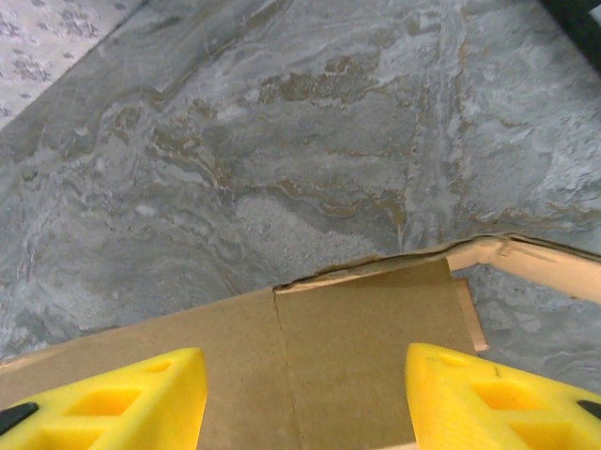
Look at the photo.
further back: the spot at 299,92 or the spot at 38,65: The spot at 38,65
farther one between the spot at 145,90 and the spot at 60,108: The spot at 60,108
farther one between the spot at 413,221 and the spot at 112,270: The spot at 112,270
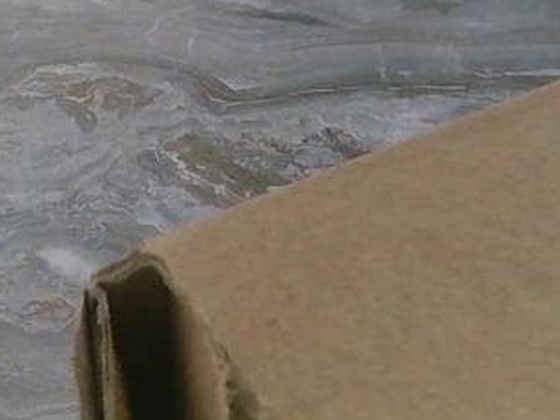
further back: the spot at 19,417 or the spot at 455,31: The spot at 455,31
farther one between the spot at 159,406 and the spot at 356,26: The spot at 356,26
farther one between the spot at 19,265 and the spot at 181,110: The spot at 181,110
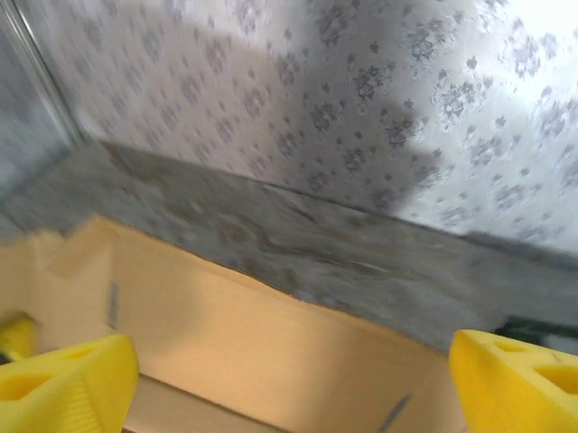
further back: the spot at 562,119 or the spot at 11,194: The spot at 11,194
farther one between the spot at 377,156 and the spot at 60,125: The spot at 60,125
